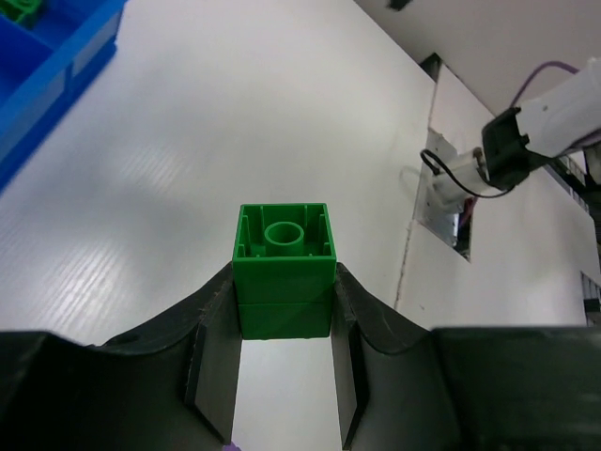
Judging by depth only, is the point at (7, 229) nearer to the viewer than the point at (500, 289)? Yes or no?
Yes.
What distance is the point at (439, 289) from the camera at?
The point at (439, 289) is at a depth of 52.0 cm.
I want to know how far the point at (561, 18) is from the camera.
The distance between the lens and the point at (561, 18) is 62.3 cm.
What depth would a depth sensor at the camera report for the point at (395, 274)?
In this image, the depth of the point at (395, 274) is roughly 48.6 cm.
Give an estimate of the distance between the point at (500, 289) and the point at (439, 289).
The distance of the point at (500, 289) from the point at (439, 289) is about 16.8 cm.
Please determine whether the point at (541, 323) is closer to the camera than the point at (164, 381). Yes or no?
No.
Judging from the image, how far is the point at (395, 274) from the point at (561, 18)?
The distance of the point at (395, 274) from the point at (561, 18) is about 54.3 cm.
